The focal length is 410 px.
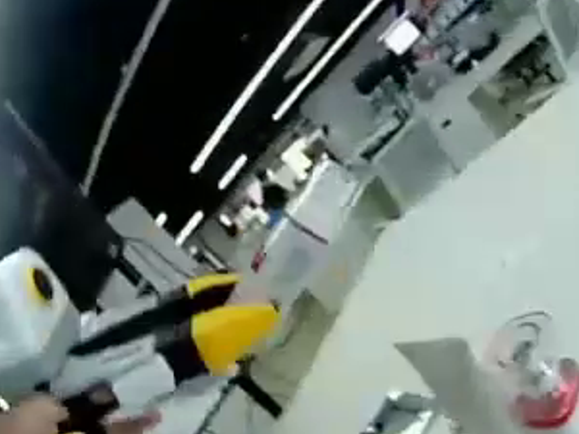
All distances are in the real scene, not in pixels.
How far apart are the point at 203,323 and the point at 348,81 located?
6.00m

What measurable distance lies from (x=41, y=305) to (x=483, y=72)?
2710mm

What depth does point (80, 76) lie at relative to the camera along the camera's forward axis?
2.77 m

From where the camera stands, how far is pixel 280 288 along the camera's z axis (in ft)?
0.70

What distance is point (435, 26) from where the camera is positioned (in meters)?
5.01

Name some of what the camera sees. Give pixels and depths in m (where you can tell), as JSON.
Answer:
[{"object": "red-capped bottle", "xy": [545, 421]}, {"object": "white tube", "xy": [464, 396], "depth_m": 0.201}]

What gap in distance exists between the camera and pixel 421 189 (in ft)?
6.33

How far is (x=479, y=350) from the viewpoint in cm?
45.6

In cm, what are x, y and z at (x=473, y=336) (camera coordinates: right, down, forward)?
(25.1, 14.8, 48.8)

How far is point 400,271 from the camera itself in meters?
0.92

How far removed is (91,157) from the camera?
12.565 feet

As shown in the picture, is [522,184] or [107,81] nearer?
[522,184]

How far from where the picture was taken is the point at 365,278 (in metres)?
1.10

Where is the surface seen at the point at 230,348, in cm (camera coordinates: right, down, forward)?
(-2.8, 6.4, 19.1)

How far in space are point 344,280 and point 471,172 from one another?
225.3 centimetres

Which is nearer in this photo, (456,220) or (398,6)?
(456,220)

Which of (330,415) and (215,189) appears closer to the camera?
(330,415)

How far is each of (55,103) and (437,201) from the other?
2.89 meters
